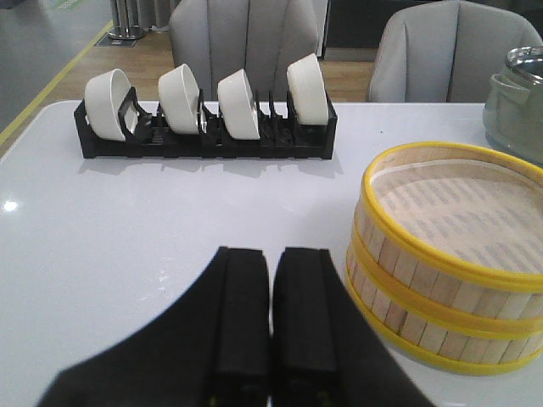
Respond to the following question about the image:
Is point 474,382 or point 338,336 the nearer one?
point 338,336

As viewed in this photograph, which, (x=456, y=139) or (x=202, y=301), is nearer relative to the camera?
(x=202, y=301)

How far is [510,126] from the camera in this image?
0.713 metres

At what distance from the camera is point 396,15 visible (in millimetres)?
1051

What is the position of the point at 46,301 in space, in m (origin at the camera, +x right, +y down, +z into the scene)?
(-0.237, 0.122, 0.440)

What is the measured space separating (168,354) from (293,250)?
0.163ft

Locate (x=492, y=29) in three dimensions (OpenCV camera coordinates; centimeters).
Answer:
(55.1, -38.9, 104.8)

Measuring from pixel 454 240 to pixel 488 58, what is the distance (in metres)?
0.840

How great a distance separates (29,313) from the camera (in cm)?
42.7

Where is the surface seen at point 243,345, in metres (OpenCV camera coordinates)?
(-0.005, 0.030, 0.077)

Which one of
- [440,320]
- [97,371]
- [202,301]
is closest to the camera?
[97,371]

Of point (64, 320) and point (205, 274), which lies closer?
point (205, 274)

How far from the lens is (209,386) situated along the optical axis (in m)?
0.066

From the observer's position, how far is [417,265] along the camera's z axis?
35.5 centimetres

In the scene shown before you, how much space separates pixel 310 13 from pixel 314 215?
101.2 centimetres

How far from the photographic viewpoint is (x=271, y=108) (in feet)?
2.519

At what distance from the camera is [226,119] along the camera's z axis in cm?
65.6

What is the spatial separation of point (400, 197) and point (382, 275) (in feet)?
0.346

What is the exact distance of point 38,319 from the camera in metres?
0.422

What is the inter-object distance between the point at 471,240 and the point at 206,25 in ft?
4.277

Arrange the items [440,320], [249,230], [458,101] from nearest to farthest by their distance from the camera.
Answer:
[440,320] < [249,230] < [458,101]

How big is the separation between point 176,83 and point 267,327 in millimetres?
616

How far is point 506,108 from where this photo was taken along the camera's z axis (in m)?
0.713
